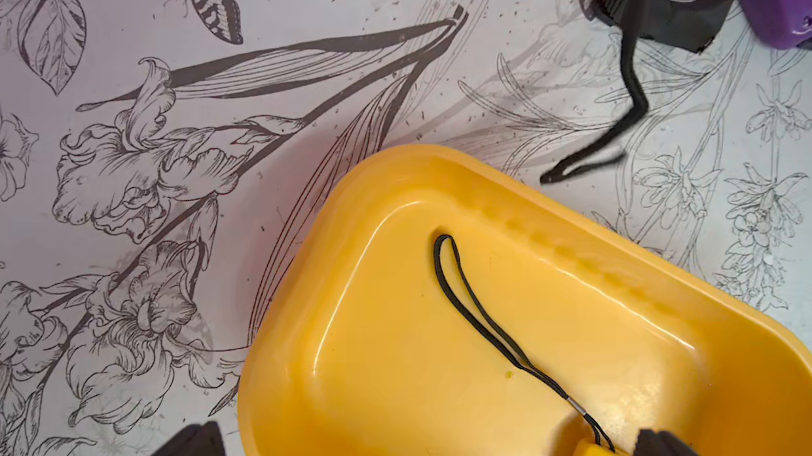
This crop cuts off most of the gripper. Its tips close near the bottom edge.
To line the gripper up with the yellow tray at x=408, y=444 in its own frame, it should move 14 mm to the left and 136 mm down.
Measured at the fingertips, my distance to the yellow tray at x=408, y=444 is 170 mm.
